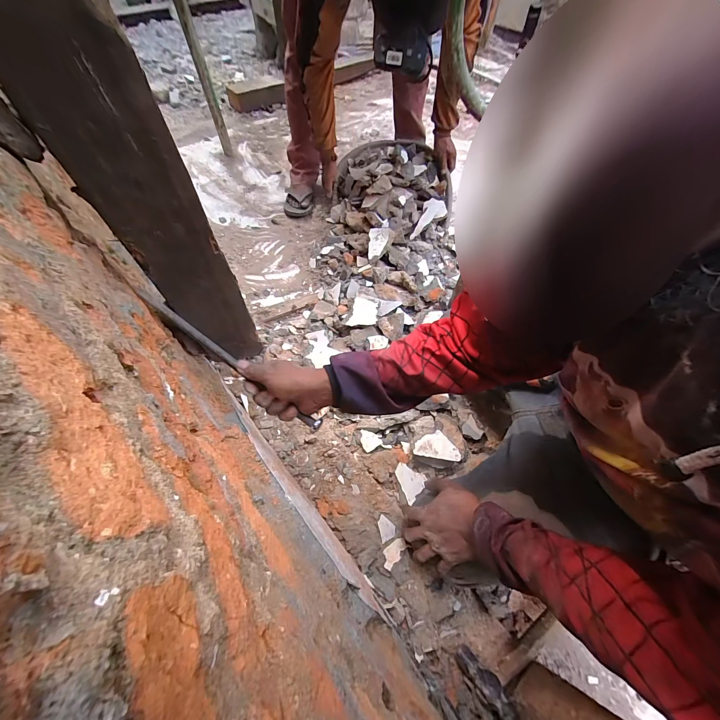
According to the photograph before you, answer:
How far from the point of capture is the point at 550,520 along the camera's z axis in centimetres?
42.0

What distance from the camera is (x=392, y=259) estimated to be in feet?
2.99

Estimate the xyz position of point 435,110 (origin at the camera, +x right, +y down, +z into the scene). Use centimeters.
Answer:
(23.2, -76.2, 93.6)

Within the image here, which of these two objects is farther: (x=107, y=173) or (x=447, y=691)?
(x=447, y=691)

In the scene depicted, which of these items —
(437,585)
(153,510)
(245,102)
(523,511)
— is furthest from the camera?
(245,102)

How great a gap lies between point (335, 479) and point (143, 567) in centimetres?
56.8

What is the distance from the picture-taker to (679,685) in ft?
0.77

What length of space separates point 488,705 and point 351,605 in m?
0.32

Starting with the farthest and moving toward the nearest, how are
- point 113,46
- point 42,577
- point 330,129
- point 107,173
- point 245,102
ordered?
point 245,102
point 330,129
point 107,173
point 113,46
point 42,577

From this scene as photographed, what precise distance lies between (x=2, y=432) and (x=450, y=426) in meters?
0.71

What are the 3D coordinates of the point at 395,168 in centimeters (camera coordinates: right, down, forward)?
(11.3, -61.8, 99.2)

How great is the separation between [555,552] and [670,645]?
102 millimetres

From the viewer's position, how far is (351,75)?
159.8 centimetres

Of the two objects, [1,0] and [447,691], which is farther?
[447,691]

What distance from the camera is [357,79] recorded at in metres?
1.59

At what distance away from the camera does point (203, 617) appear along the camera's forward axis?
106 mm

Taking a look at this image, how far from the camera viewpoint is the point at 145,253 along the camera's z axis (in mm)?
418

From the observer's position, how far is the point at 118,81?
294 mm

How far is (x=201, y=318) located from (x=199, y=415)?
0.884 feet

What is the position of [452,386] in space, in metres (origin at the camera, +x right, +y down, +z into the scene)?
(0.123, 0.035, 0.409)

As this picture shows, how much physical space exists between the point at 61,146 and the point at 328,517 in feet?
2.06

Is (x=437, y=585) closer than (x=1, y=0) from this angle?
No

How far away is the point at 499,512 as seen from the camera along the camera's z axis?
1.359 ft
